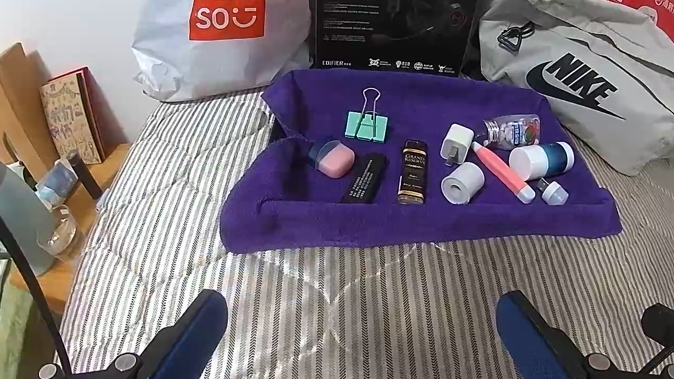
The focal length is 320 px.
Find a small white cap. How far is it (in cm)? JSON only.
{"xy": [463, 182], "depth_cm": 26.9}
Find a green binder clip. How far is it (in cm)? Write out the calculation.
Position in the image: (367, 124)
Edges: (351, 111), (386, 116)
Size in pixels = sqrt((386 - 351)**2 + (116 - 111)**2) = 35 px
Real size ~ 3.7 cm
Distance = focal length * real size / size in pixels = 320 * 3.7 / 35 = 33.8 cm
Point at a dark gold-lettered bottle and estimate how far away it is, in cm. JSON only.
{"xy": [413, 172], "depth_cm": 29.6}
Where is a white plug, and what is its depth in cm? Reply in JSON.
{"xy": [455, 143], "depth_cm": 30.7}
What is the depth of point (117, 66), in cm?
45.5
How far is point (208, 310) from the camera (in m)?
0.093
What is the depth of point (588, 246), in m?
0.269
